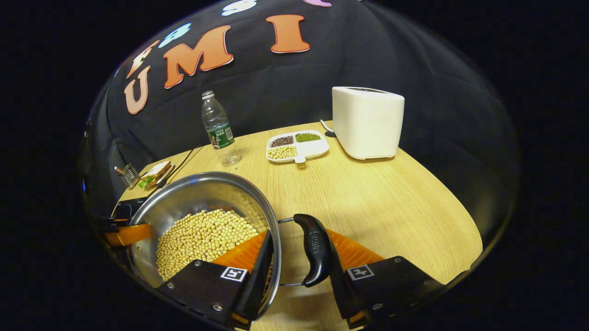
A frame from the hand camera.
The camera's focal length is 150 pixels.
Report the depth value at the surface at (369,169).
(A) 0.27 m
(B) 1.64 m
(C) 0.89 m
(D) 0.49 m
A
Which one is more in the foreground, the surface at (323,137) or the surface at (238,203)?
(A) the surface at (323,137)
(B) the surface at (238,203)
B
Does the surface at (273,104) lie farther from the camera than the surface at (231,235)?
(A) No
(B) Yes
B
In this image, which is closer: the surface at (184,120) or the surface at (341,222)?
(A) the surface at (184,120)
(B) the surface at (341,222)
B
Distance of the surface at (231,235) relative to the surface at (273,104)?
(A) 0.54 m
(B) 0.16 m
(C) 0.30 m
A
